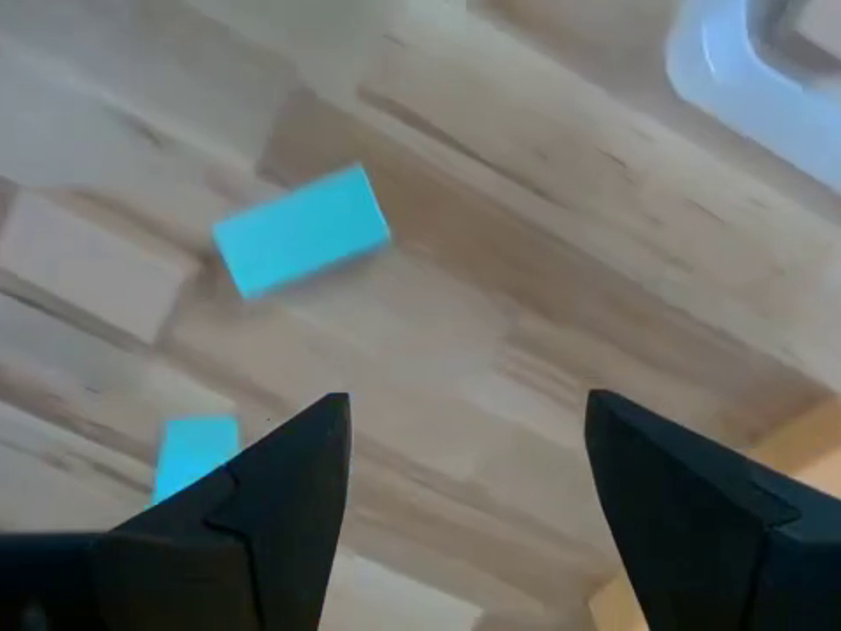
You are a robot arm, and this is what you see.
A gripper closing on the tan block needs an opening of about 3.4 cm.
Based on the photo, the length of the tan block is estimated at 7.1 cm.
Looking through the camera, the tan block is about 22.8 cm away.
